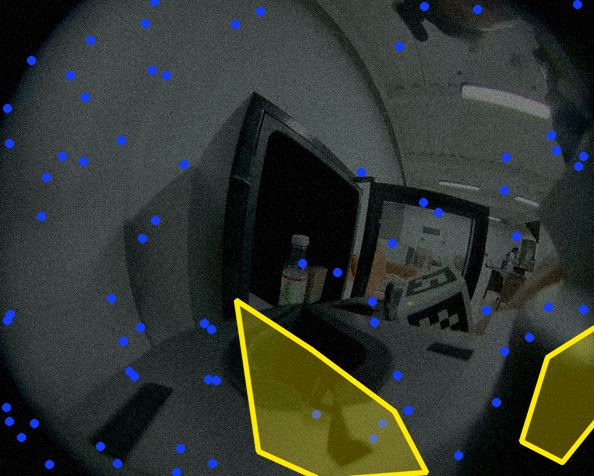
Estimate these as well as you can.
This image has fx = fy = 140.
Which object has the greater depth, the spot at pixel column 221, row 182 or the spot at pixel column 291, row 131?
the spot at pixel column 291, row 131

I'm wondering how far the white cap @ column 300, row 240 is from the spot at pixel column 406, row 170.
approximately 4.435 m

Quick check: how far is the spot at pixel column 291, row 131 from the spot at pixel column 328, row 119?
approximately 0.845 m

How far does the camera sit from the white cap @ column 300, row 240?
approximately 0.319 m

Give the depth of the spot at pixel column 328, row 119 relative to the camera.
approximately 0.731 m

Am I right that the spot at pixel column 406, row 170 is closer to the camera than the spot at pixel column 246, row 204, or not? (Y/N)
N

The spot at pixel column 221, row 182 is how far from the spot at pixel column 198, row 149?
approximately 0.350 m

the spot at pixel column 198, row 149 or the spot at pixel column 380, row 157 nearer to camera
the spot at pixel column 198, row 149

